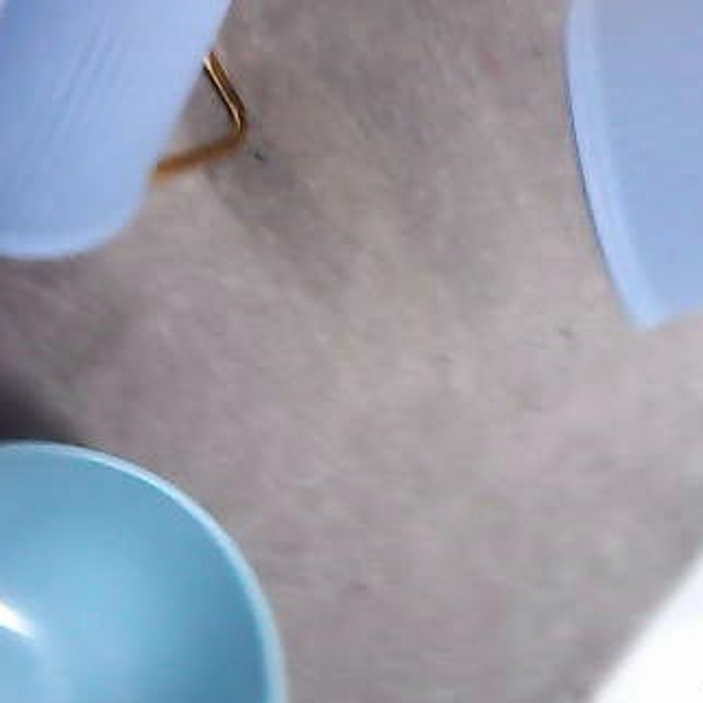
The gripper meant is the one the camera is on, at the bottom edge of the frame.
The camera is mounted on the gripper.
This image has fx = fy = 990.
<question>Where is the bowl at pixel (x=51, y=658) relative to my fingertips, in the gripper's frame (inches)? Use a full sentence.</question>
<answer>The hand-frame displacement from the fingertips to the bowl at pixel (x=51, y=658) is 3 inches to the left, 3 inches down and 5 inches forward.</answer>
